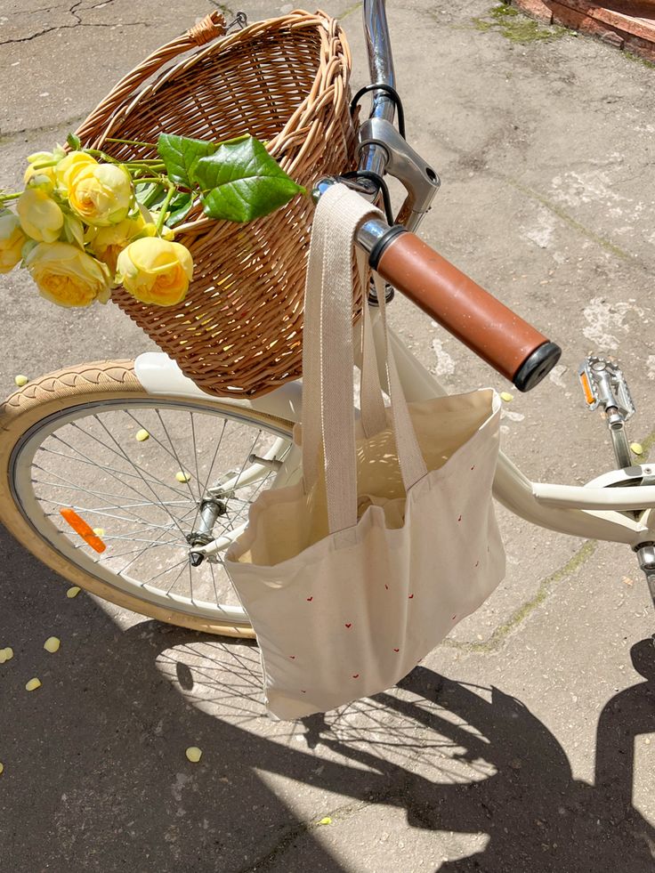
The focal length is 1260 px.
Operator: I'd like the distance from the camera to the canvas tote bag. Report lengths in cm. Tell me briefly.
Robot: 115.7 cm or so.
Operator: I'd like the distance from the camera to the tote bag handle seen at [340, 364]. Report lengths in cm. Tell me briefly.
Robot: 97.4 cm or so.
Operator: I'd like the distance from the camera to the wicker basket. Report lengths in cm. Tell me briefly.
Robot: 100.5 cm or so.
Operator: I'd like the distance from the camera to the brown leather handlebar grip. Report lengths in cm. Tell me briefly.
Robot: 88.2 cm or so.
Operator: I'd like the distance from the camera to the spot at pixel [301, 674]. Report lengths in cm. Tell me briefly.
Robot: 122.6 cm or so.
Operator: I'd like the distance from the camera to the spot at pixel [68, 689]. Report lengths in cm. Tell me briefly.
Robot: 172.4 cm or so.
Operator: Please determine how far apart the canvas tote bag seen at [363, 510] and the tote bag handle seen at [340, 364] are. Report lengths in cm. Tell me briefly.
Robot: I get 22.1 cm.
